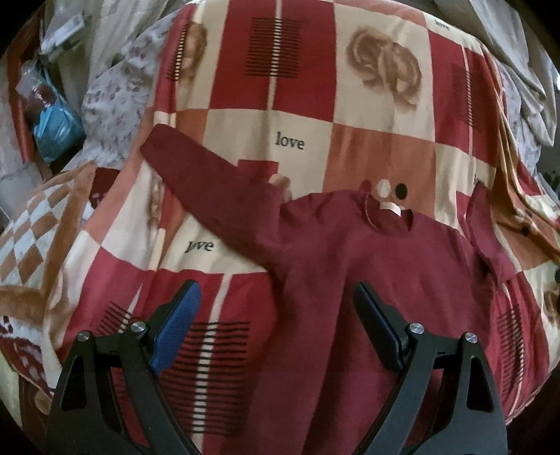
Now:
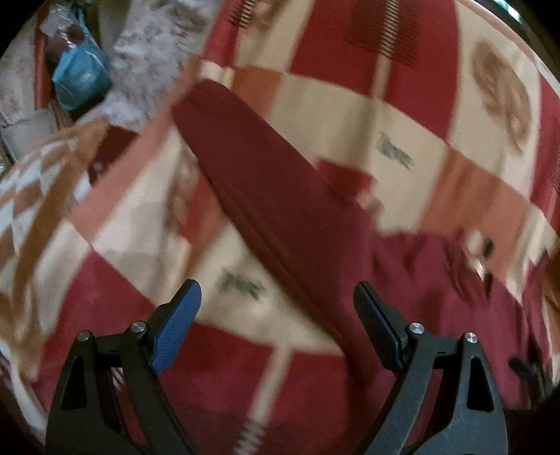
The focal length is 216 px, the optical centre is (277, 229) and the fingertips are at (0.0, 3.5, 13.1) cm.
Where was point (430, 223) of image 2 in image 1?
[332, 183]
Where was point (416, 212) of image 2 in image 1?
[318, 178]
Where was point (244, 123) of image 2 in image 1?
[188, 149]
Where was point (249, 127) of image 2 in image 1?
[192, 151]
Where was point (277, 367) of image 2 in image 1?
[224, 286]
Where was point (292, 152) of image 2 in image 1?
[222, 161]
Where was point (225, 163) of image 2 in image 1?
[180, 177]
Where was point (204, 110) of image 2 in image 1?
[161, 145]
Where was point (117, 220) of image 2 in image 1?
[115, 226]
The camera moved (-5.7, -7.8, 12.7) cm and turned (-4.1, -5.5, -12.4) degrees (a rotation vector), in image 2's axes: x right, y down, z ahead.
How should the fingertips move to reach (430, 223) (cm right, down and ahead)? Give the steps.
In image 1: (332, 183)
Lens distortion: too large to triangulate
Depth ≈ 26.2 cm
Right of the camera ≈ 22.7 cm
Down from the camera ≈ -0.9 cm
From the fingertips = (right, down, depth) - fingertips = (22.7, -0.9, 26.2) - (0.0, 3.5, 13.1) = (22.7, -4.4, 13.1) cm
Would the fingertips close on that exact spot? no
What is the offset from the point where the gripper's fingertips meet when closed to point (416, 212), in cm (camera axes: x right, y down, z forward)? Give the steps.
In image 1: (318, 178)
Lens distortion: too large to triangulate
Depth ≈ 26.2 cm
Right of the camera ≈ 19.8 cm
Down from the camera ≈ -2.5 cm
From the fingertips = (right, down, depth) - fingertips = (19.8, -2.5, 26.2) - (0.0, 3.5, 13.1) = (19.8, -6.0, 13.1) cm
Would the fingertips close on that exact spot? no
